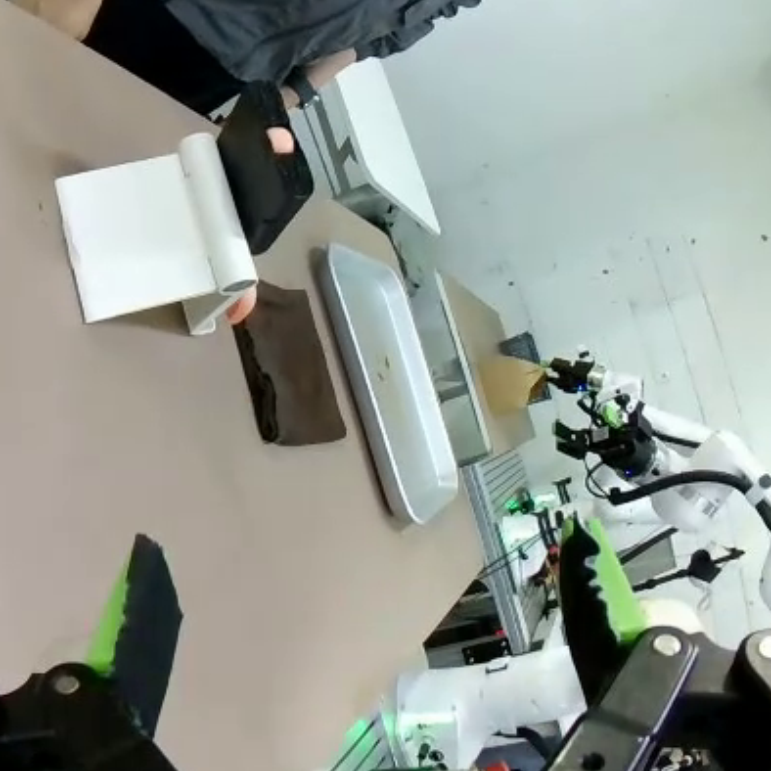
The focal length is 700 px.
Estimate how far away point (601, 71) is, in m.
3.275
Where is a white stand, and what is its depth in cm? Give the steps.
Location: (153, 231)
Edge pixels: (74, 273), (236, 222)
Size in pixels = sqrt((236 - 74)^2 + (273 - 222)^2) = 170 px
True size: about 10.8 cm
Distance = focal length * true size / size in pixels = 700 * 10.8 / 170 = 44.5 cm
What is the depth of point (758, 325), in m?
3.351
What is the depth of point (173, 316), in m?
0.522
